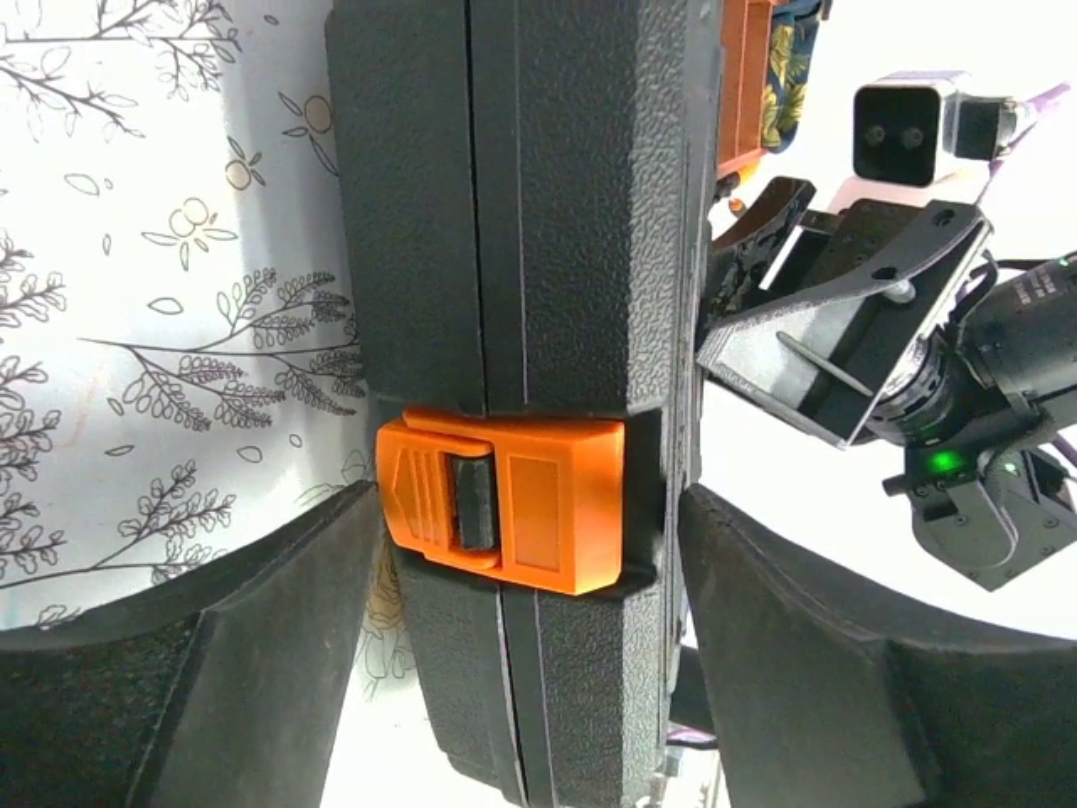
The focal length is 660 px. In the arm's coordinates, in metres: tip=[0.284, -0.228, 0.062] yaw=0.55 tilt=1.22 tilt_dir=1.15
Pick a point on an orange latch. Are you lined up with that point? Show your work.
Orange latch: pixel (559, 470)
Going straight down, the gripper lands at: (527, 494)
Gap right in the picture ≈ -0.018 m (measured parallel to the ground, though from here the point appears right of the landing spot)
Gap up in the picture ≈ 0.016 m
Picture right, in the arm's axes = (cos(yaw), sin(yaw)) = (cos(0.55), sin(0.55)) = (0.853, 0.523)
Picture up, in the arm's axes = (-sin(yaw), cos(yaw)) = (-0.523, 0.853)
Move = gap right · picture right + gap up · picture up = -0.018 · (0.853, 0.523) + 0.016 · (-0.523, 0.853) = (-0.024, 0.004) m
Target = tip + move = (0.284, -0.228) + (-0.024, 0.004) = (0.260, -0.224) m
Distance to move = √((-0.024)² + 0.004²) = 0.024 m
Lined up (within 0.02 m)? 0.024 ≥ 0.02, so no
